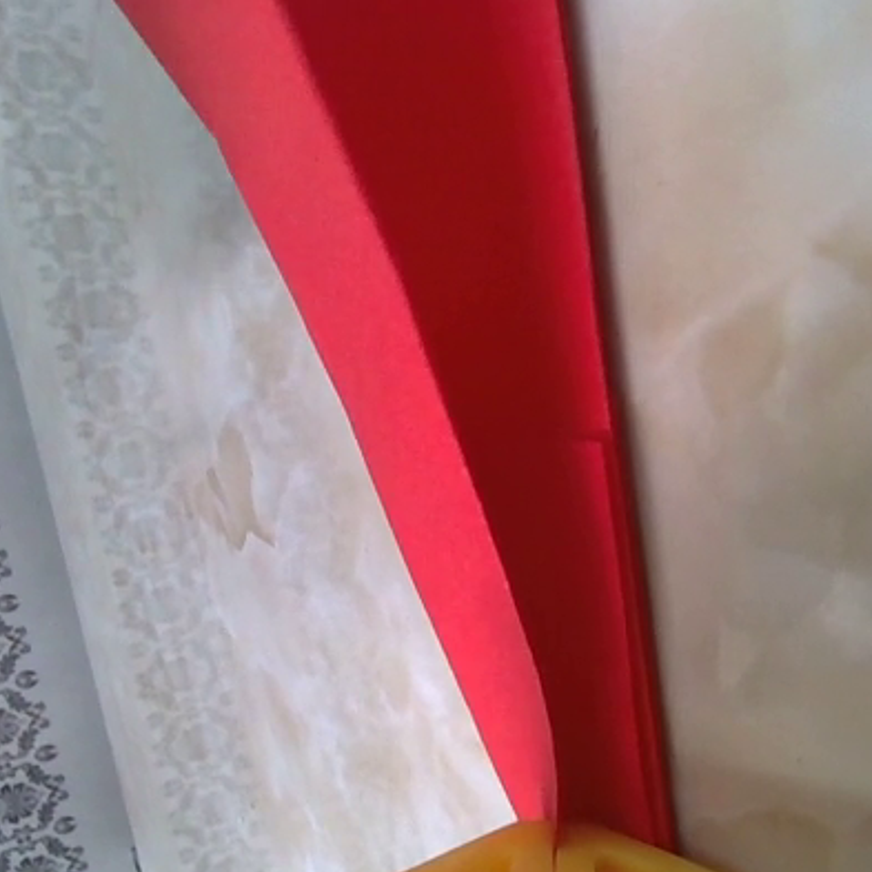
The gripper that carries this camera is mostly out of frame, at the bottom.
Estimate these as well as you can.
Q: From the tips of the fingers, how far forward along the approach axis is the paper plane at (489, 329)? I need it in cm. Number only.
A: 0.8
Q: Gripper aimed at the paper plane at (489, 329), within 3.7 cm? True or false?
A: False
